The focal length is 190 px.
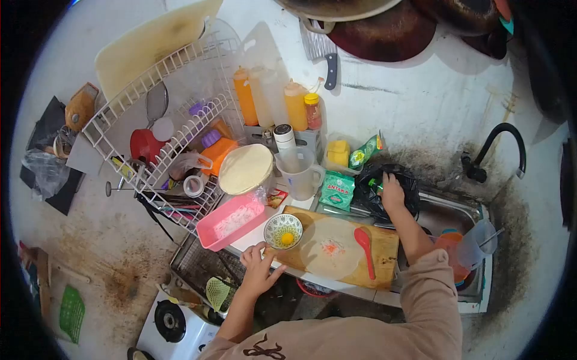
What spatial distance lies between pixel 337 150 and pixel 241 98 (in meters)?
0.39

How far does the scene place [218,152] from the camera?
74.0 centimetres

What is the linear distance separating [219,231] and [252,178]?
9.76 inches

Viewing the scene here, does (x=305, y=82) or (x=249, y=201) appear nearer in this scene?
(x=305, y=82)

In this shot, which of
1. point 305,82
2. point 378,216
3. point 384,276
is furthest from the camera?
point 378,216

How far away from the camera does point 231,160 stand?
0.64 metres

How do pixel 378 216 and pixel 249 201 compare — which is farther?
pixel 249 201

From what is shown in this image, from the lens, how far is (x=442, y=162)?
19.34 inches

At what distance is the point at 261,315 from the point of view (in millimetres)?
1162

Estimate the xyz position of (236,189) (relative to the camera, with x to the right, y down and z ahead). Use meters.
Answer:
(-0.179, 0.017, 0.571)

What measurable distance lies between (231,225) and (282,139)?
352mm

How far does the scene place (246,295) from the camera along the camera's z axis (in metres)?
0.35

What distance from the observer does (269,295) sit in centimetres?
122.1

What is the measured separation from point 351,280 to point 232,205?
1.635 feet

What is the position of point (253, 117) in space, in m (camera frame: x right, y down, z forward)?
(-0.147, -0.251, 0.647)

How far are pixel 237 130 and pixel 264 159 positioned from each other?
0.29 m

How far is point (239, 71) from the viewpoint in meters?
0.51

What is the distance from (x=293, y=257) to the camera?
0.52 m

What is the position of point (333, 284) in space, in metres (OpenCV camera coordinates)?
(0.117, 0.287, 0.466)

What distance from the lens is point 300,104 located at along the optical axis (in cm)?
54.2

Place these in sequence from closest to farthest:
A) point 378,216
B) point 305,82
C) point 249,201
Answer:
point 305,82 → point 378,216 → point 249,201

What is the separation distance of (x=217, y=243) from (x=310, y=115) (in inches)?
20.75
